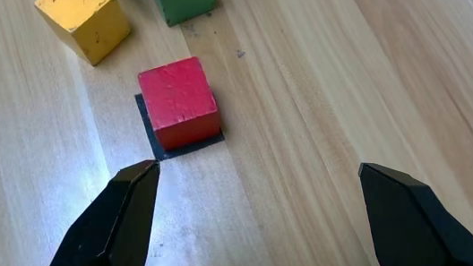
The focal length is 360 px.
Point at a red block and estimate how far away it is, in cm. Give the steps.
Position in the image: (177, 96)
Edge pixels: (167, 65), (193, 141)
Size in pixels = √((193 − 167)² + (141 − 65)²) = 80 px
True size ≈ 5.2 cm
Distance from the camera = focal length × true size ÷ size in pixels = 360 × 5.2 ÷ 80 = 23.4 cm
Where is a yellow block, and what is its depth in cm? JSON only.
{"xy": [82, 11], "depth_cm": 23.4}
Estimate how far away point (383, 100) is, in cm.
25.8
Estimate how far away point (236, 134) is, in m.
0.249
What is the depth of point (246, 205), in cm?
23.3
